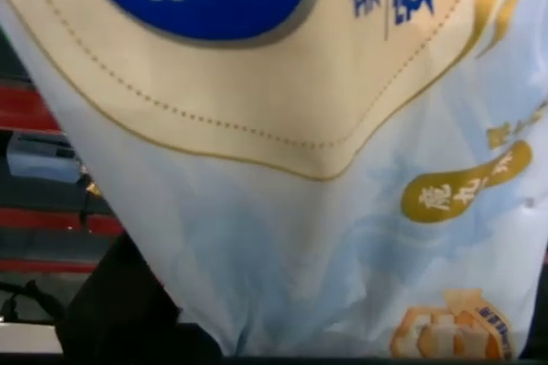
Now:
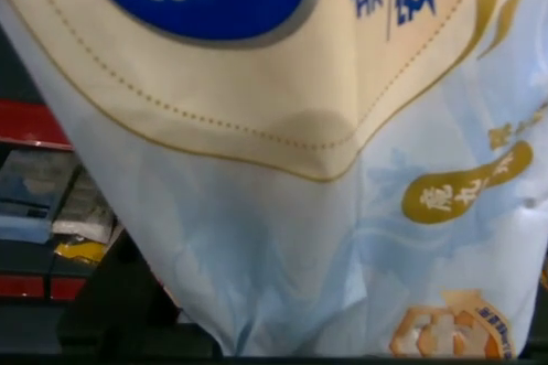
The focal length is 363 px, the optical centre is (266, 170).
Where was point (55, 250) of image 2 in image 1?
[88, 189]
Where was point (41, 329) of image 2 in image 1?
[88, 241]
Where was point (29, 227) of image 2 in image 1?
[60, 167]
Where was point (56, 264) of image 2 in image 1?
[90, 201]
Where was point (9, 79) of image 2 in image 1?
out of view
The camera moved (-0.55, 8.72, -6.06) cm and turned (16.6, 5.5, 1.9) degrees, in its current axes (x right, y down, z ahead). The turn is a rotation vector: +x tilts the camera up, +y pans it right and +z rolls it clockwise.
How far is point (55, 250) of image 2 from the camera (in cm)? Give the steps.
Same point in image 1: (88, 189)
Lens distortion: small
Corrected for the turn = (88, 189) rotated by (-16.6, -5.5, -1.9) degrees = (31, 311)
Parallax in y = 311 - 250 = 61 px
Pixels from centre = 311 - 170 = 141 px
Depth = (focal length * move down - pixels from centre * move ahead) / parallax = (363 * 8.72 - 141 * (-6.06)) / 61 = (3165.36 - (-854.46)) / 61 = 4019.82 / 61 = 65.9 cm
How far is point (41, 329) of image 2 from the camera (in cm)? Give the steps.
Same point in image 1: (88, 241)
Lens distortion: small
Corrected for the turn = (88, 241) rotated by (-16.6, -5.5, -1.9) degrees = (23, 377)
Parallax in y = 377 - 329 = 48 px
Pixels from centre = 377 - 170 = 207 px
Depth = (focal length * move down - pixels from centre * move ahead) / parallax = (363 * 8.72 - 207 * (-6.06)) / 48 = (3165.36 - (-1254.42)) / 48 = 4419.78 / 48 = 92.1 cm
